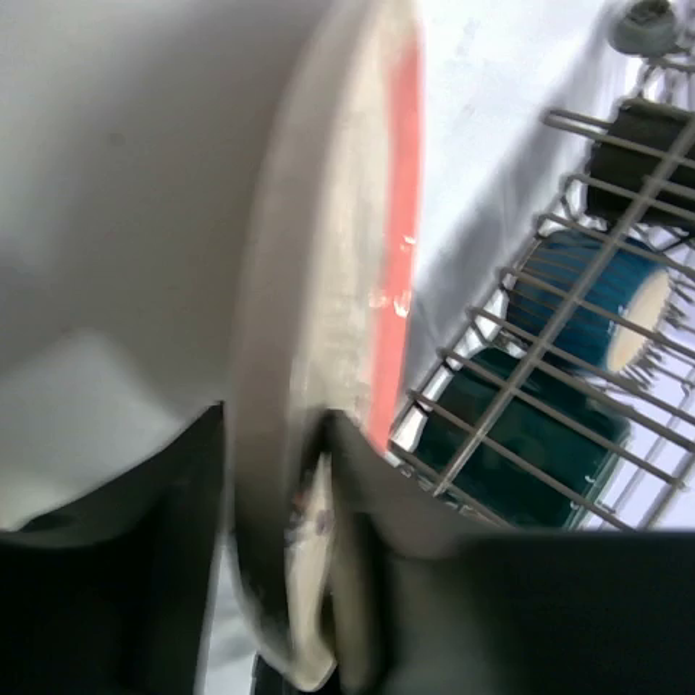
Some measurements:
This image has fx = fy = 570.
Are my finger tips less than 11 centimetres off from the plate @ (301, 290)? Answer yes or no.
yes

